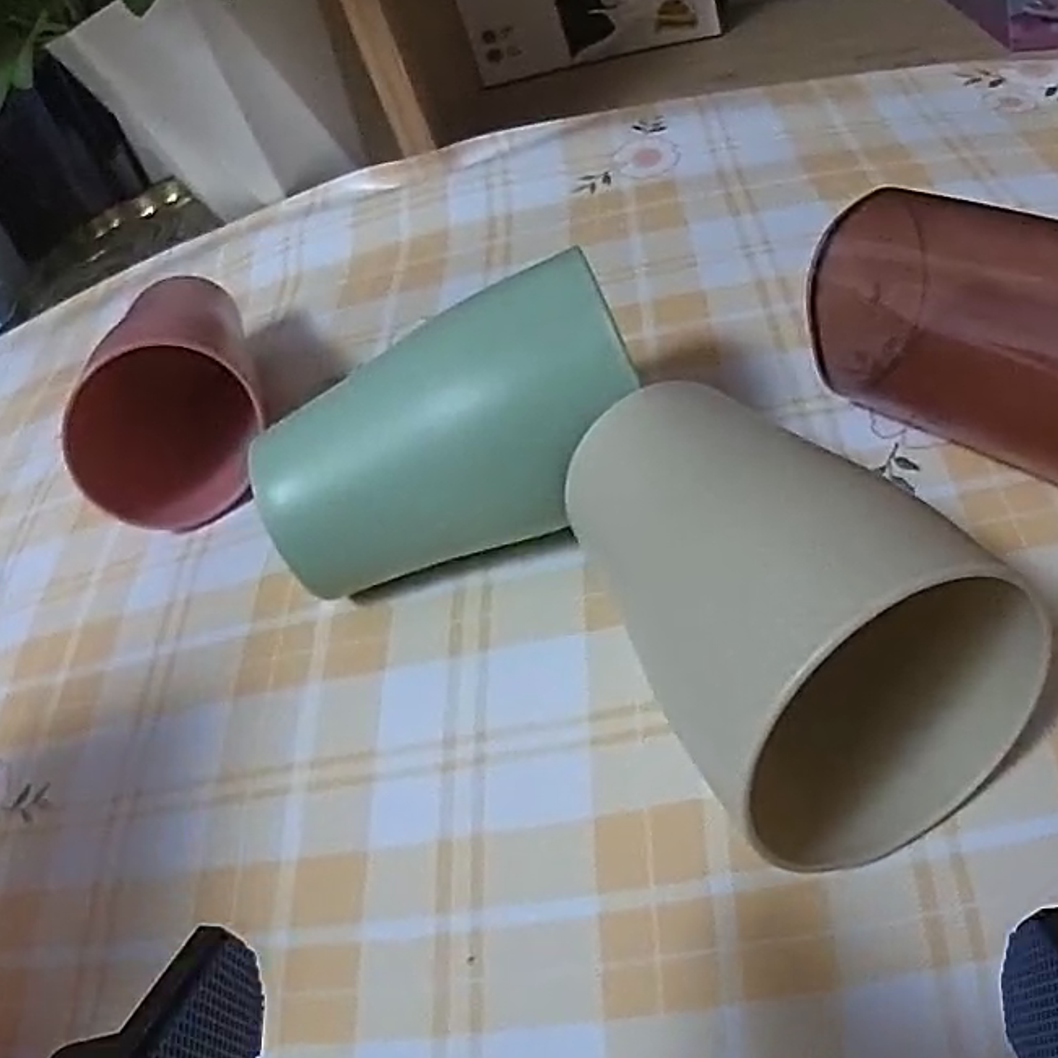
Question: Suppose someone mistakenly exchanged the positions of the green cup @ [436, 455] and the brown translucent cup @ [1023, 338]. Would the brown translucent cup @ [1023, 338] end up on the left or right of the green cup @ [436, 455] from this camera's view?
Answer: left

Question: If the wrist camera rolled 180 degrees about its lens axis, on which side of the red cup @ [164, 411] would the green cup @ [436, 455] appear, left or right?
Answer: left

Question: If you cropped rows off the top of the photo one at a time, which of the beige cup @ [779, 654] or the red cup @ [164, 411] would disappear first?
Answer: the red cup

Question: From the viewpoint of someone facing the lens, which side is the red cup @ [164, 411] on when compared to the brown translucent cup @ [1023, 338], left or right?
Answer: right

